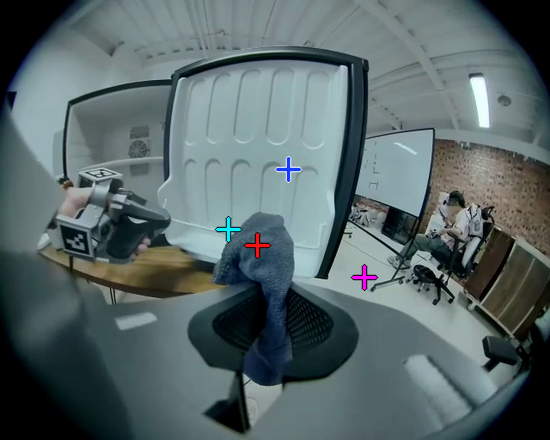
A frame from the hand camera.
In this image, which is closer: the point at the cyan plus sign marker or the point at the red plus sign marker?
The point at the red plus sign marker
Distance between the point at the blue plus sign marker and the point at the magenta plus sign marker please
About 175.6 cm
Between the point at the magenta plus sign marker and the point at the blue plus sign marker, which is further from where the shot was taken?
The point at the magenta plus sign marker
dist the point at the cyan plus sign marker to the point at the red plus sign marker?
About 20.2 cm
